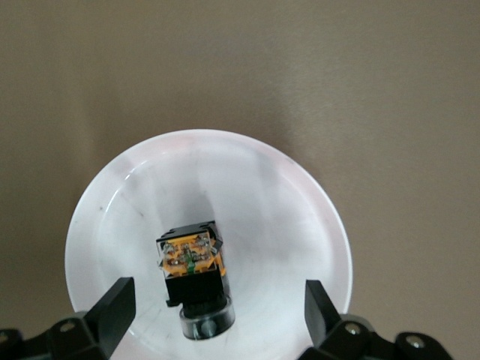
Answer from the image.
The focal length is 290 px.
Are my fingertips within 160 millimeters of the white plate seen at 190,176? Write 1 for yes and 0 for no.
1
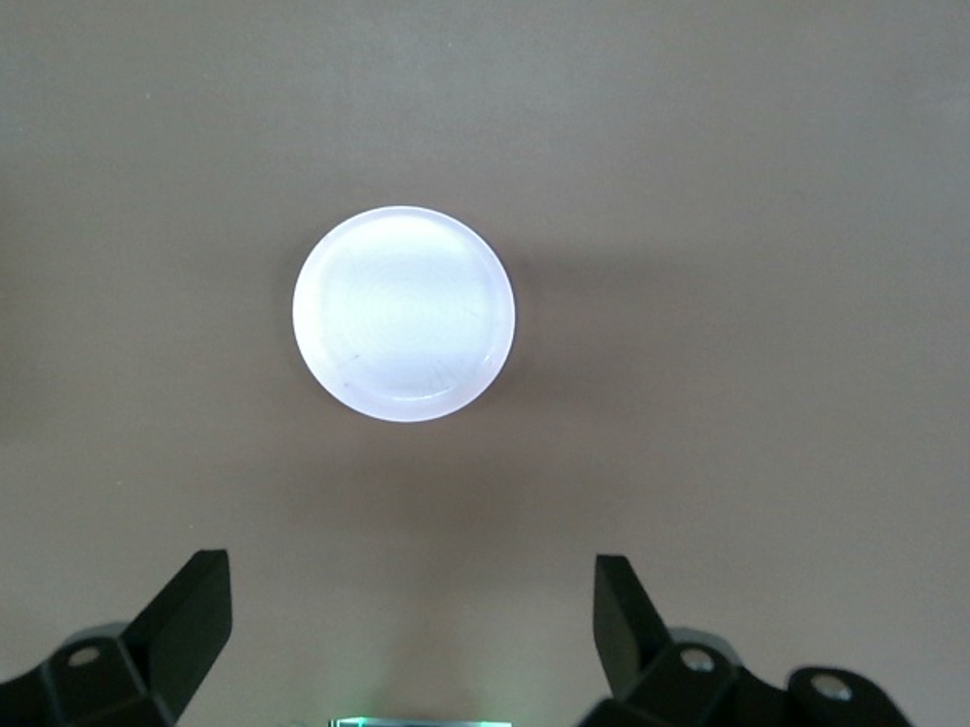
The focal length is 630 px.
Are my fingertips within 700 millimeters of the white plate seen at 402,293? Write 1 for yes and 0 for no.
1
